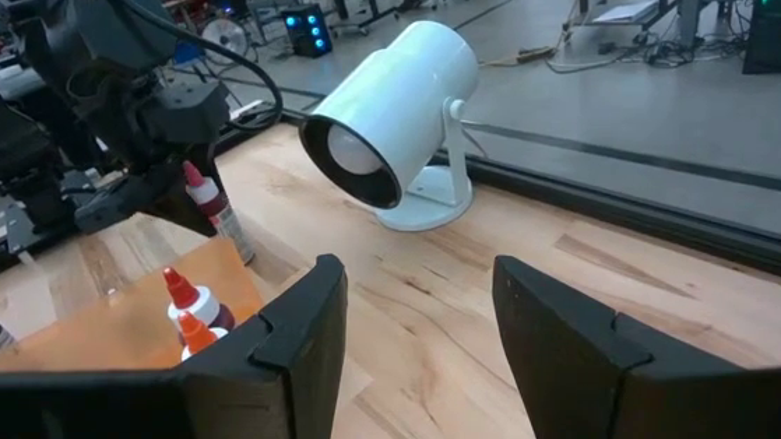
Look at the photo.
The big white cylinder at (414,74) is the target; the vertical direction the red-capped food coloring bottle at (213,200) needs to travel in the image is up.
from the camera's view, the red-capped food coloring bottle is, relative to the big white cylinder, on the left.
